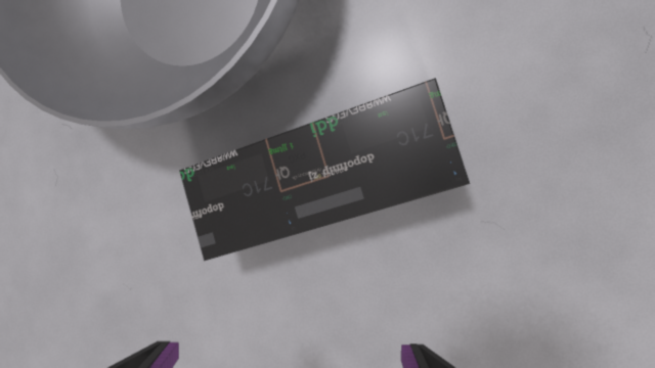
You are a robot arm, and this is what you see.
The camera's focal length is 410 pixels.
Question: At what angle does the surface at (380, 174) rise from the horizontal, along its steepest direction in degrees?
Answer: 0 degrees

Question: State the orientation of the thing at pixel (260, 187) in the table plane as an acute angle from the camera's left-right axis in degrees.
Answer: 17 degrees

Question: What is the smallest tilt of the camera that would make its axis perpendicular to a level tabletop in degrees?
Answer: 15 degrees

